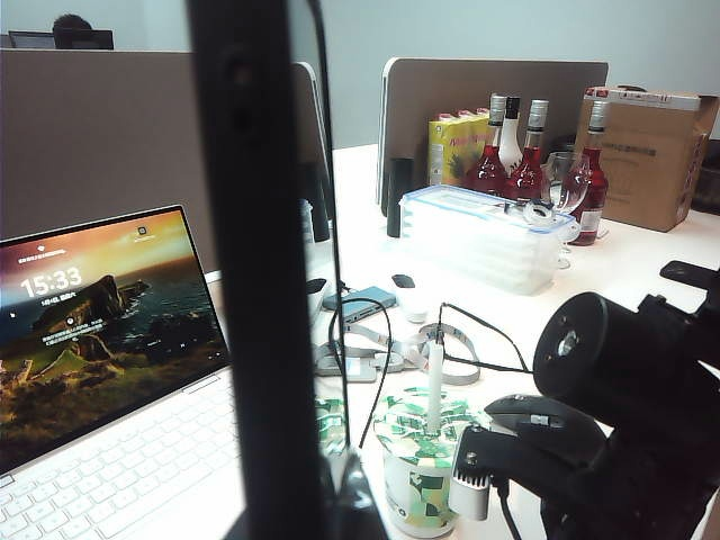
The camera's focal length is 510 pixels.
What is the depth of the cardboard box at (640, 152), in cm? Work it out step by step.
True span ~ 29.3 cm
Endpoints: (628, 222), (652, 91)
Apparent span = sqrt((652 - 628)**2 + (222 - 91)**2) = 133 px
Distance from the camera = focal length * true span / apparent span = 510 * 29.3 / 133 = 112.4 cm
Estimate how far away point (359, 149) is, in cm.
197.3
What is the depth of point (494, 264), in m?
0.84
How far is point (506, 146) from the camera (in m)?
1.07
